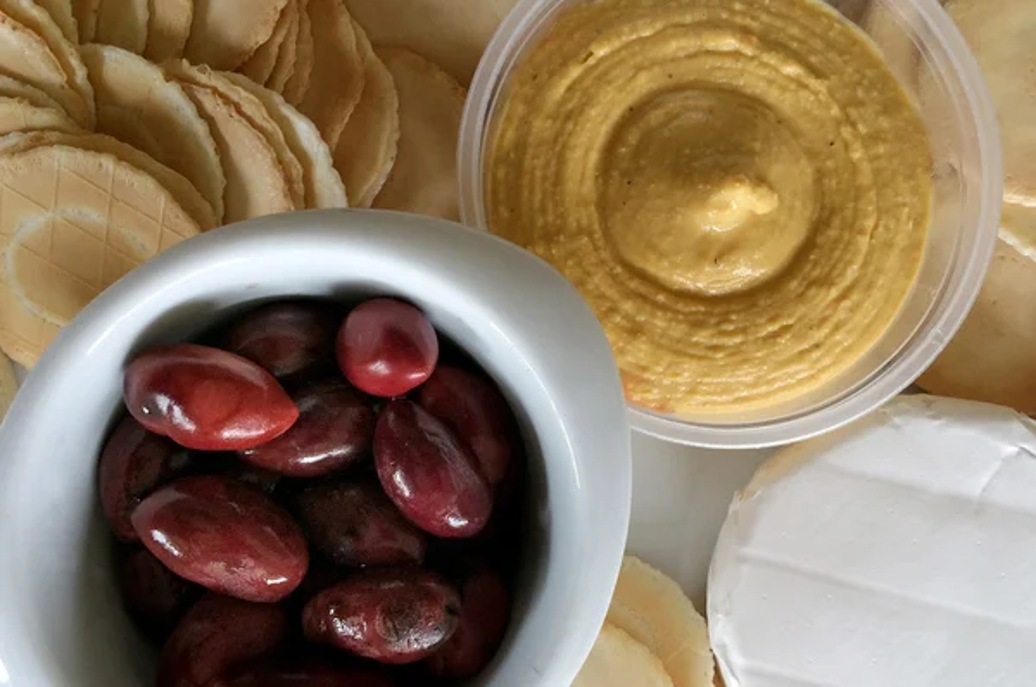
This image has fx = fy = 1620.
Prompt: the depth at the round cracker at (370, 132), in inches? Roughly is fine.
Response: 14 in

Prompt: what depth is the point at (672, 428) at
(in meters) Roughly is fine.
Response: 0.37 m

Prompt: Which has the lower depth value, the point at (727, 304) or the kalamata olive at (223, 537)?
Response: the kalamata olive at (223, 537)

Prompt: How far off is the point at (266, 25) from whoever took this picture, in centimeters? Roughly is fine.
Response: 34 cm

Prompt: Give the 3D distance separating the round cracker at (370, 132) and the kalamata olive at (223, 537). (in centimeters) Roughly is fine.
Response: 14 cm

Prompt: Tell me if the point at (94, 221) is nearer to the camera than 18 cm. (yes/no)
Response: no

